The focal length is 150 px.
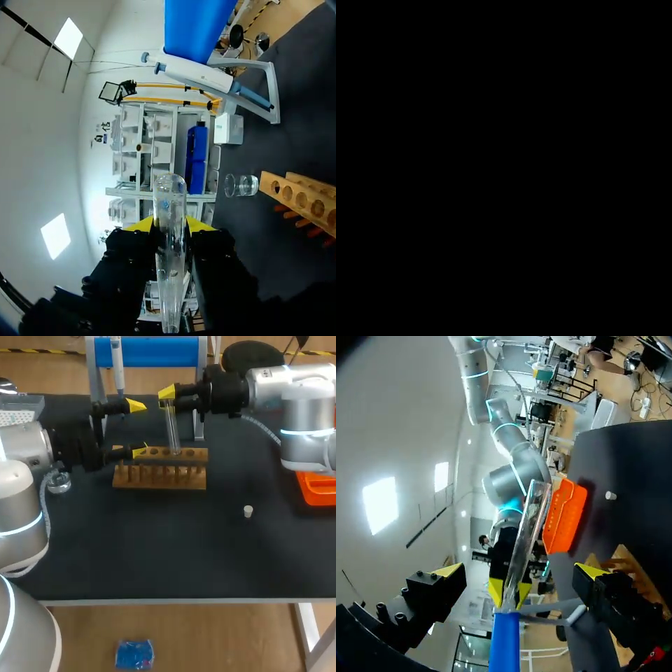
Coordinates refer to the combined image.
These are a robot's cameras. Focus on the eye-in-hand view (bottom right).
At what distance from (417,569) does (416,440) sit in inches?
90.55

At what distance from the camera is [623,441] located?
274 millimetres

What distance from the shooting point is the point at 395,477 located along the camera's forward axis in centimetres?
164.6

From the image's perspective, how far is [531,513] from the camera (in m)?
0.145

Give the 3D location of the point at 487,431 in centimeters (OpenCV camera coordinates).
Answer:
(-63.8, -263.9, 489.1)

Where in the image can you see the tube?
(527, 533)

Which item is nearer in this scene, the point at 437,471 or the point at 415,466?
the point at 415,466

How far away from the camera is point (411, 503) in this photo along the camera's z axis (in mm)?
2145

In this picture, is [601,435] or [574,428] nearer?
[601,435]

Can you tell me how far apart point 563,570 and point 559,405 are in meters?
4.895

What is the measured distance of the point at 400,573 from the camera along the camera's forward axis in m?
1.774

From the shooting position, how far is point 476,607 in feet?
12.343

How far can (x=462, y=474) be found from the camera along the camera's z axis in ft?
14.073

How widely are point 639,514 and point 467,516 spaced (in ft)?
18.213

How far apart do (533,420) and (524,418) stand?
13.51 inches

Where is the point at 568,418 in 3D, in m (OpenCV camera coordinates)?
(1.449, -2.020, 2.819)

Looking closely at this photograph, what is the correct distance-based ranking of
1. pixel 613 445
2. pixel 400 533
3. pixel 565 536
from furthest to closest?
pixel 400 533
pixel 565 536
pixel 613 445

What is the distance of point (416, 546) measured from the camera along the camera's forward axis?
2.365 metres
